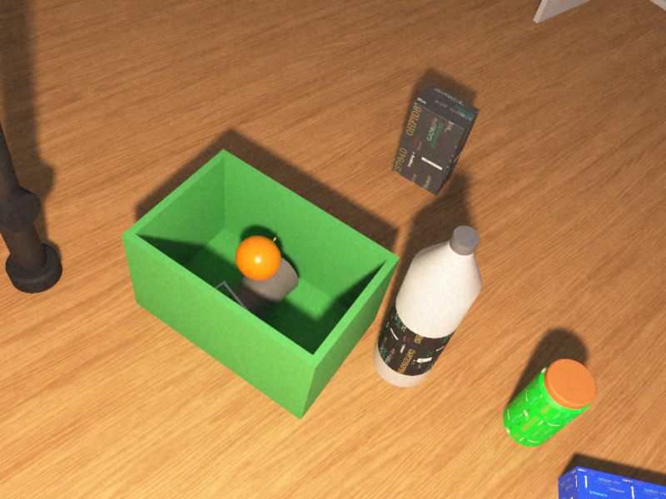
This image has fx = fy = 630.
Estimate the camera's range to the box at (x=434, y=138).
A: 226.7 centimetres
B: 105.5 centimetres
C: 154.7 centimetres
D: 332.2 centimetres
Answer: B: 105.5 centimetres
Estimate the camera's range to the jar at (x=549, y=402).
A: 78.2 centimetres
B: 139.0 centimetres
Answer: A: 78.2 centimetres
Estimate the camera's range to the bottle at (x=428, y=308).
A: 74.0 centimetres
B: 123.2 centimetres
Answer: A: 74.0 centimetres
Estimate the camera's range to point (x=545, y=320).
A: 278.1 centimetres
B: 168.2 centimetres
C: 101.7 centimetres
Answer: C: 101.7 centimetres
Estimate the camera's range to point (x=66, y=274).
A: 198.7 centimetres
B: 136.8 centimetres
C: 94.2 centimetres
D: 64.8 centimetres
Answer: C: 94.2 centimetres
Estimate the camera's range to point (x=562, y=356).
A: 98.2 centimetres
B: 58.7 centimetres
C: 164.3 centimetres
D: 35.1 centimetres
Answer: A: 98.2 centimetres
